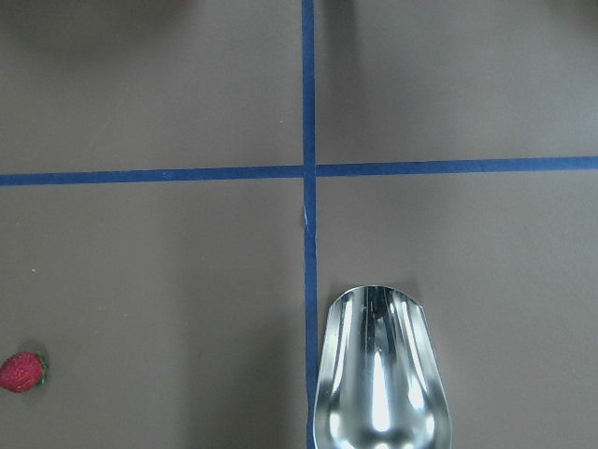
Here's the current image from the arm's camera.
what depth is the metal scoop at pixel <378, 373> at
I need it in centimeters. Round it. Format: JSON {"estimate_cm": 32}
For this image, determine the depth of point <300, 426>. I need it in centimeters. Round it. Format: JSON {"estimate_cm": 35}
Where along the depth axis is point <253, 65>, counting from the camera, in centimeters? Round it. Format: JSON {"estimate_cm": 36}
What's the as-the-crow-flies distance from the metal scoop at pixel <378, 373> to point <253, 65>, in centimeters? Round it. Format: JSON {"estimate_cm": 26}
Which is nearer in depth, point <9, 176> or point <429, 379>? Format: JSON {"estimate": "point <429, 379>"}
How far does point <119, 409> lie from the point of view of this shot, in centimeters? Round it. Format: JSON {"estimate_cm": 36}
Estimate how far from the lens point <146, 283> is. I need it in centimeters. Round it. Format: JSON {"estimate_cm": 36}
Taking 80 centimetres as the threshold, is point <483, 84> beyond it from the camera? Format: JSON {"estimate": false}
